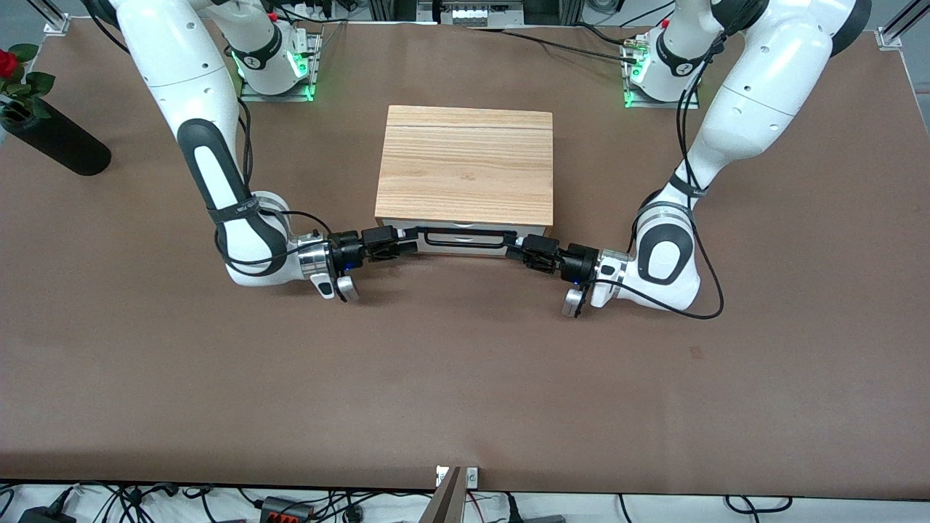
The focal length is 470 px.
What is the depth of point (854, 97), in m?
1.268
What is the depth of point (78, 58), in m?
1.314
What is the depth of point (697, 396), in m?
1.016
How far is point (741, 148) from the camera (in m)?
0.699
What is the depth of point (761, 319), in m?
1.070
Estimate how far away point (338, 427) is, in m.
0.997
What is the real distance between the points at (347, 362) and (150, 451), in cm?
43.3
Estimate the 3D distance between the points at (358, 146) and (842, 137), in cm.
124.8
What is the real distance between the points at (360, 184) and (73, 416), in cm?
79.2
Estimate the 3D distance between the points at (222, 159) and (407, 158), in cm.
36.5
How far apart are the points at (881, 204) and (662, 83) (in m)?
0.608
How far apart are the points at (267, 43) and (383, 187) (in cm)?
52.7
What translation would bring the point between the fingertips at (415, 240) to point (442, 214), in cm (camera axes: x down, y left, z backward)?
-4.8, -5.4, 2.8
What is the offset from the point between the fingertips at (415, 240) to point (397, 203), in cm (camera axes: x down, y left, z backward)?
-7.2, 3.5, 2.0
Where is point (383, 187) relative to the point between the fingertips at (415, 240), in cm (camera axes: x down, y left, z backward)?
-10.5, 6.4, 1.1
